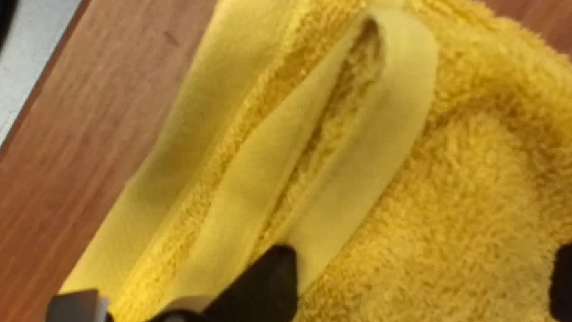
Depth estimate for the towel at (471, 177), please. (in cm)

About 13.2cm

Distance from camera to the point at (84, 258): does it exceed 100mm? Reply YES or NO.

YES

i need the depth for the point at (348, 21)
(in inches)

About 5.2in

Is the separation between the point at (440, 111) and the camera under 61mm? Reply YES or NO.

NO

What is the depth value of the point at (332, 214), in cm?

About 13.8cm

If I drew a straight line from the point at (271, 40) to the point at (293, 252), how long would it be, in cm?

About 5.8cm

